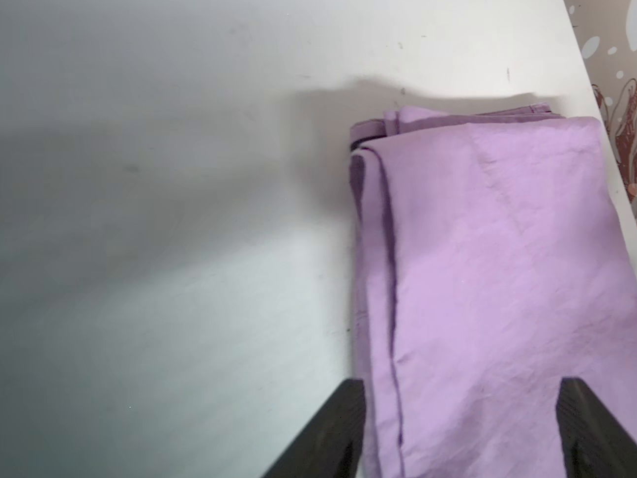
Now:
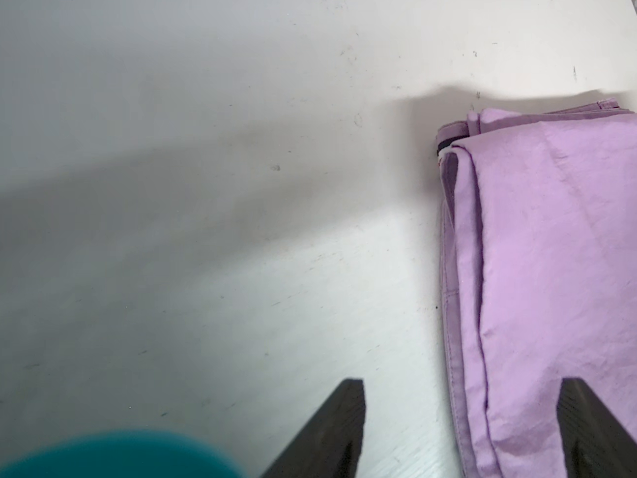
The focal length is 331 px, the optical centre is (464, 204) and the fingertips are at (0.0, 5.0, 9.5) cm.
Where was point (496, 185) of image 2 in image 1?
[412, 192]
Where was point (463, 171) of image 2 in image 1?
[371, 177]
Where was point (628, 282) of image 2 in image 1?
[557, 289]
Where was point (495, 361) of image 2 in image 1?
[411, 388]
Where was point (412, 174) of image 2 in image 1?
[320, 179]
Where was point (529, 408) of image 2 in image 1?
[450, 435]
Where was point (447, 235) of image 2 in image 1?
[359, 248]
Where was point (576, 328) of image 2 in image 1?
[504, 342]
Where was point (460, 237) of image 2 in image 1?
[369, 252]
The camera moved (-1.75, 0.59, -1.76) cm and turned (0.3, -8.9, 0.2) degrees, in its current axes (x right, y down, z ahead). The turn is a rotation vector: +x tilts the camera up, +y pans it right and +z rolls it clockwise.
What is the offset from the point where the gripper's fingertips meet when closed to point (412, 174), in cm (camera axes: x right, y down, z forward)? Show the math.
Match in image 1: (320, 179)
Lens distortion: small
Corrected for the turn = (320, 179) rotated by (-0.3, 8.9, -0.2) degrees = (378, 182)
Shift in x = 378 − 412 = -34 px
Pixels from centre = 378 − 464 = -86 px
Depth = (focal length × move right − pixels from centre × move ahead) ÷ shift = (331 × (-1.75) − (-86) × (-1.76)) ÷ (-34) = (-579.25 − 151.36) ÷ (-34) = -730.61 ÷ (-34) = 21.5 cm
Right of the camera ≈ -3.4 cm
Down from the camera ≈ -1.8 cm
From the fingertips = (right, down, depth) − fingertips = (-3.4, -1.8, 21.5) − (0.0, 5.0, 9.5) = (-3.4, -6.8, 12.0) cm
Would closing now pinch that exact spot? no
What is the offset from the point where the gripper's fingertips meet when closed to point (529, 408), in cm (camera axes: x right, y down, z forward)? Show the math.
Match in image 1: (450, 435)
Lens distortion: small
Corrected for the turn = (450, 435) rotated by (-0.3, 8.9, -0.2) degrees = (502, 439)
Shift in y = 439 − 408 = 31 px
Pixels from centre = 439 − 204 = 235 px
Depth = (focal length × move down − pixels from centre × move ahead) ÷ shift = (331 × 0.59 − 235 × (-1.76)) ÷ 31 = (195.29 − (-413.6)) ÷ 31 = 608.89 ÷ 31 = 19.6 cm
Right of the camera ≈ 3.9 cm
Down from the camera ≈ 11.3 cm
From the fingertips = (right, down, depth) − fingertips = (3.9, 11.3, 19.6) − (0.0, 5.0, 9.5) = (3.9, 6.3, 10.1) cm
Would closing now pinch that exact spot? no
